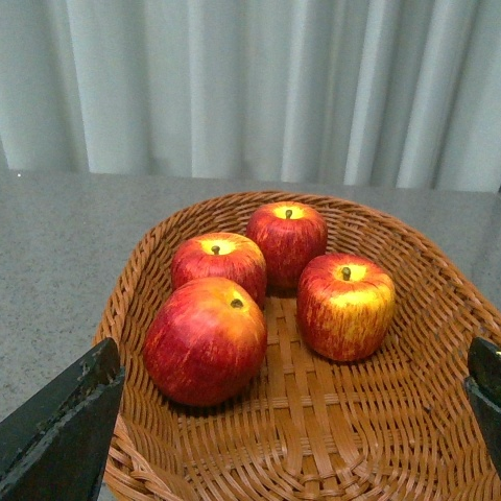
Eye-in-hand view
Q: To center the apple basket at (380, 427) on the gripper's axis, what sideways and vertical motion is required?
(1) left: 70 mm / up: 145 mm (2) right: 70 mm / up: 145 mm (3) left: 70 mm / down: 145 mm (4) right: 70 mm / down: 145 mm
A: 4
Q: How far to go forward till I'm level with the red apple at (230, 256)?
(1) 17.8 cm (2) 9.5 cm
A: 1
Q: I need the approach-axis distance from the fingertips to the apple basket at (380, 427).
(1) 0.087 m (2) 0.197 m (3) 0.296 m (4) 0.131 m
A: 1
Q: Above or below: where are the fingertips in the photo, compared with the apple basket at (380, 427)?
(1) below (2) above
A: 2
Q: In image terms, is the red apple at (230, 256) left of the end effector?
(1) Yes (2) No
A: 1
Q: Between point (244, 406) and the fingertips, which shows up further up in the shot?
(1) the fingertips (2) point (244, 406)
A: 1
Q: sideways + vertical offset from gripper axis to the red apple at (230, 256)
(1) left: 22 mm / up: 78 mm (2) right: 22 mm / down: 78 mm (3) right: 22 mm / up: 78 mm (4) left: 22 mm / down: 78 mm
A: 4
